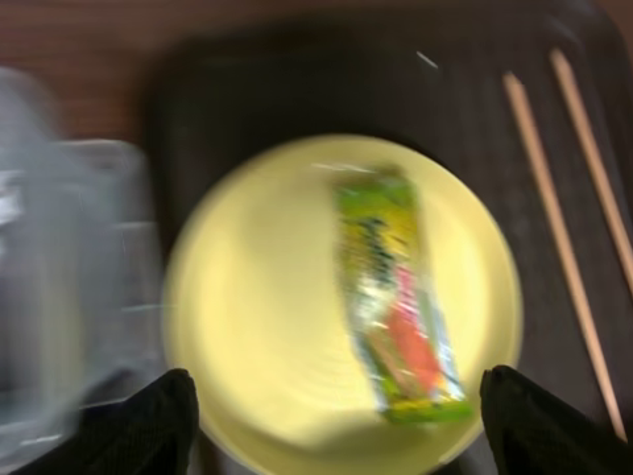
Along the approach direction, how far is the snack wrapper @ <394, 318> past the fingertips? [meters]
0.12 m
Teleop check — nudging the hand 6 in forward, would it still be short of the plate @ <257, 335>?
nope
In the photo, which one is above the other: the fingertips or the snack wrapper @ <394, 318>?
the snack wrapper @ <394, 318>
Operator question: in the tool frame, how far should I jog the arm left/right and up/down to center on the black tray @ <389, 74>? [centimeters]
right 3 cm; up 5 cm
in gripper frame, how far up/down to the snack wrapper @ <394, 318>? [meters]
down 0.07 m
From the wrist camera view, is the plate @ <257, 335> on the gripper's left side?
yep
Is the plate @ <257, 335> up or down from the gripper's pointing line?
down
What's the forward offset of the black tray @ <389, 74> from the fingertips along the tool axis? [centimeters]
20 cm
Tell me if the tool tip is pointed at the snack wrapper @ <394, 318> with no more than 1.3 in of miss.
nope
